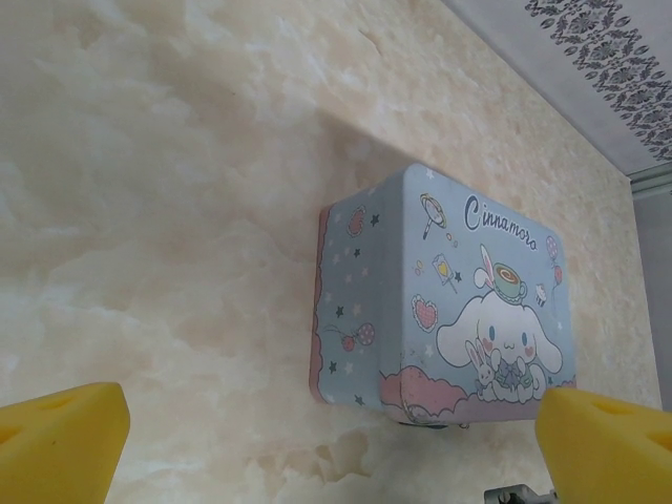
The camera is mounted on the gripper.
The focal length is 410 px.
the light-blue cartoon-printed tin box at <462, 284> further than 0.4 m from cam
(yes/no) Answer: no
Is pixel <660, 343> more in the foreground than pixel <437, 85>? (yes/no) Answer: no
Compute the depth of pixel <665, 237> in camera coordinates. Tell me briefly. Answer: 0.704 m from the camera.
Depth difference? pixel <659, 125> vs. pixel <41, 125>. Tell me briefly. Answer: 0.443 m, approximately.
What's the as-the-crow-flies distance from the light-blue cartoon-printed tin box at <462, 284> to pixel <659, 125>? Tell me briefly. Answer: approx 0.629 m
Let me know the depth of pixel <357, 328>. Tell me briefly. Answer: I'd estimate 0.214 m.
Estimate how far from the lens pixel <454, 398> is. Tell me briefly. Answer: Approximately 0.199 m.
